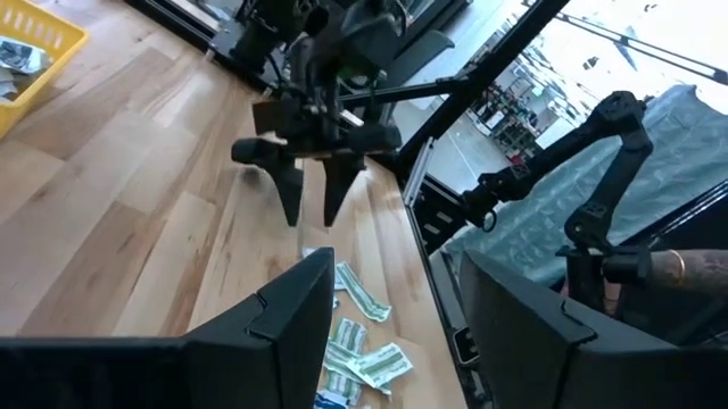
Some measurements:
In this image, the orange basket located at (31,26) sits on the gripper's left.
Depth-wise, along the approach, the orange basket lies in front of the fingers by ten inches.
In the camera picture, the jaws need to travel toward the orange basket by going up.
